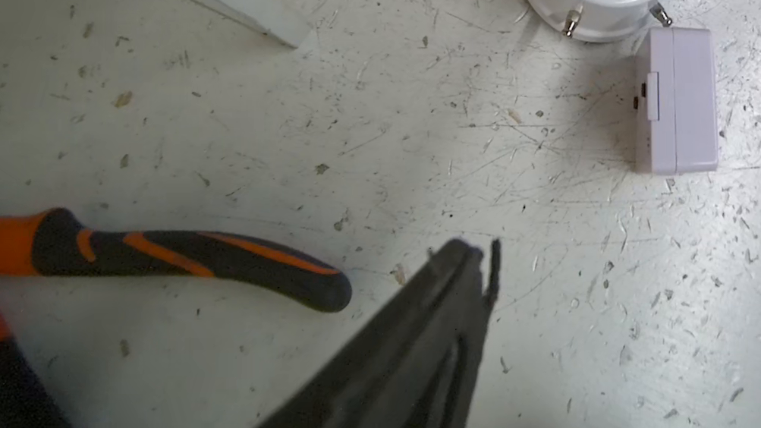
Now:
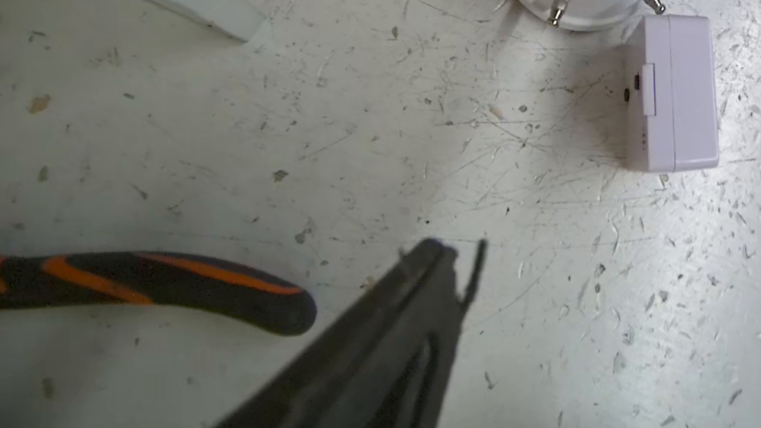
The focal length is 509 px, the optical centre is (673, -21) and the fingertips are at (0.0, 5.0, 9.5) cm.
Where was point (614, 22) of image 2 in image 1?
[625, 34]
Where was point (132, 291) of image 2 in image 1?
[197, 265]
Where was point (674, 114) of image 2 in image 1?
[677, 121]
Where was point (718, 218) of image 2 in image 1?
[722, 223]
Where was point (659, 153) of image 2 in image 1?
[661, 156]
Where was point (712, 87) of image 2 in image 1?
[713, 96]
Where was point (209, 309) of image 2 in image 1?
[260, 285]
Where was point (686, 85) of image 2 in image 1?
[688, 93]
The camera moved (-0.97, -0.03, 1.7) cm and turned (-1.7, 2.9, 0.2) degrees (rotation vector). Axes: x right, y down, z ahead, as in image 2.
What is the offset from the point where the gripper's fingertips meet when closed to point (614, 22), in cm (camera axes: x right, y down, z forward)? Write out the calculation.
Same point in image 1: (625, 34)
Lens distortion: small
Without the rotation = (625, 34) rotated by (1.7, -2.9, -0.2) degrees = (599, 19)
Disparity in x = 599 - 614 = -15 px
Pixels from centre = 599 - 673 = -74 px
Depth = (focal length * move right - pixels from centre * move ahead) / disparity = (509 * (-0.97) - (-74) * 1.7) / (-15) = (-493.73 - (-125.8)) / (-15) = -367.93 / (-15) = 24.5 cm
Right of the camera = (x - centre x) * depth / focal length = (614 - 673) * 24.5 / 509 = -2.8 cm
Down from the camera = (y - centre y) * depth / focal length = (22 - (-21)) * 24.5 / 509 = 2.1 cm
From the fingertips = (right, down, depth) - fingertips = (-2.8, 2.1, 24.5) - (0.0, 5.0, 9.5) = (-2.8, -2.9, 15.0) cm
If I closed now, would that point be between the fingertips? no
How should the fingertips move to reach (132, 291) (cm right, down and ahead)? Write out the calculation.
Same point in image 1: (197, 265)
Lens distortion: small
Without the rotation = (197, 265) rotated by (1.7, -2.9, -0.2) degrees = (156, 261)
Disparity in y = 261 - 291 = -30 px
Pixels from centre = 261 - (-21) = 282 px
Depth = (focal length * move down - pixels from centre * move ahead) / disparity = (509 * (-0.03) - 282 * 1.7) / (-30) = (-15.27 - 479.4) / (-30) = -494.67 / (-30) = 16.5 cm
Right of the camera ~ -17.6 cm
Down from the camera ~ 9.5 cm
From the fingertips = (right, down, depth) - fingertips = (-17.6, 9.5, 16.5) - (0.0, 5.0, 9.5) = (-17.6, 4.5, 7.0) cm
If I closed now, would that point be between the fingertips? no
